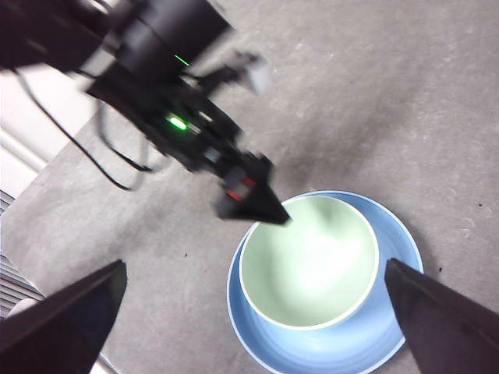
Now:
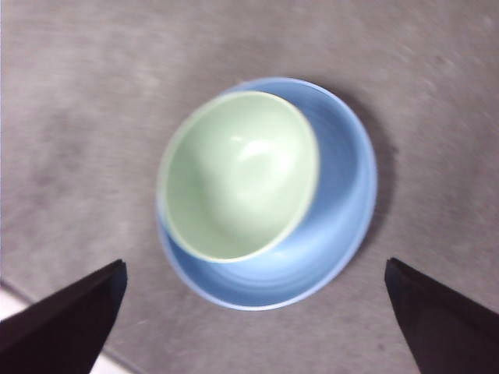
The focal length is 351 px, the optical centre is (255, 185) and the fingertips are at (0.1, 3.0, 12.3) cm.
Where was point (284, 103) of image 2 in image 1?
[353, 209]
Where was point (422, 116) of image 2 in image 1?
[464, 246]
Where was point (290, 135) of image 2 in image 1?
[355, 239]
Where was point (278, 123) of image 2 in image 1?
[347, 226]
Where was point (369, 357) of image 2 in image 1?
out of view
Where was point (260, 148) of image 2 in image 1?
[325, 244]
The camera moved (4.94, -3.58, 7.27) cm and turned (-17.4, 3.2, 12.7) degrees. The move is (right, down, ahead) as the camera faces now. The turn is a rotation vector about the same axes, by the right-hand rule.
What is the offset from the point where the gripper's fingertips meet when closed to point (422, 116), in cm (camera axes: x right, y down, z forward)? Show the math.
Match in image 1: (464, 246)
Lens distortion: small, but the parallax is too slight for a reliable depth
Depth by eye ≈ 28.0 cm
Right of the camera = (x − centre x) × depth ÷ focal length = (422 − 255) × 28.0 ÷ 351 = 13.3 cm
Down from the camera = (y − centre y) × depth ÷ focal length = (116 − 185) × 28.0 ÷ 351 = -5.5 cm
Offset = (right, down, depth) − fingertips = (13.3, -5.5, 28.0) − (0.1, 3.0, 12.3) = (13.2, -8.5, 15.7) cm
Between the fingers? no
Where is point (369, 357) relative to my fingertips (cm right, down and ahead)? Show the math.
Match in image 1: out of view, so can't triangulate
Depth by eye ≈ 25.6 cm
Right of the camera ≈ 8.2 cm
Down from the camera ≈ 12.4 cm
Offset = (right, down, depth) − fingertips = (8.2, 12.4, 25.6) − (0.1, 3.0, 12.3) = (8.1, 9.4, 13.3) cm
Between the fingers? no
